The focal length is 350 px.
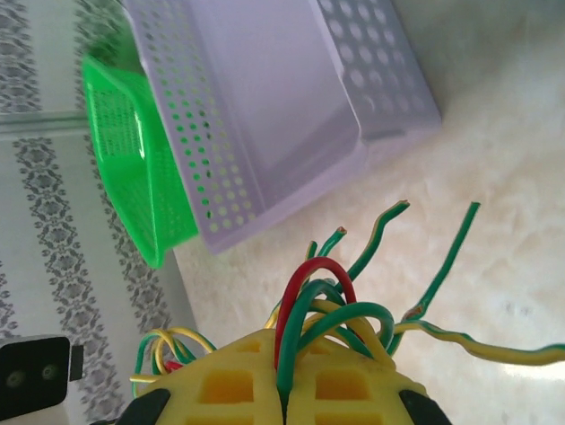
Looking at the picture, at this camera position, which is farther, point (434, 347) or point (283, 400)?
point (434, 347)

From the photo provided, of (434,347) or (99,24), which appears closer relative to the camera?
(434,347)

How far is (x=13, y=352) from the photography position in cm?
20.1

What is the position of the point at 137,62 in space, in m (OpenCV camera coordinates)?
(-0.287, -0.297, 0.699)

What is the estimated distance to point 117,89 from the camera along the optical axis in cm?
67.9

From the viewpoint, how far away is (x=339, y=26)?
0.581 ft

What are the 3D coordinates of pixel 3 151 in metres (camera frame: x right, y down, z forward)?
(-0.575, -0.125, 0.723)

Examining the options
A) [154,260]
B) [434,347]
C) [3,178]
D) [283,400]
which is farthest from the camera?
[3,178]

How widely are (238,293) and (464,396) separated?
34.8 centimetres

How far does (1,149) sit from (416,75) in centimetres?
83.4

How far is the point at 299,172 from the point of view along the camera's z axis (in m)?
0.342

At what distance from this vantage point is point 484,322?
0.222 meters

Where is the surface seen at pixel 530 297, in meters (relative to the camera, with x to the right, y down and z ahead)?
(0.141, 0.048, 0.197)

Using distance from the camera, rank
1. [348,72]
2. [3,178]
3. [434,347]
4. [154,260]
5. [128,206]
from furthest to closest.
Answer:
[3,178] > [128,206] > [154,260] > [434,347] > [348,72]

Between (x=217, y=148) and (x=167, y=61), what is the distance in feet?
0.384

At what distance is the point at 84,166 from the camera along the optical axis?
2.603 ft

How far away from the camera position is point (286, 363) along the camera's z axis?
0.067m

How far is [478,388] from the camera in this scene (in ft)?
0.773

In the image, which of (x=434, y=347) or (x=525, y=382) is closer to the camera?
(x=525, y=382)

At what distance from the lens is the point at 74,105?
29.99 inches

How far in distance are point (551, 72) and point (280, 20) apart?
8.82 inches

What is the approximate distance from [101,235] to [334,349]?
0.805 metres

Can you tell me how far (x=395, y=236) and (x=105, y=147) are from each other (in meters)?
0.659
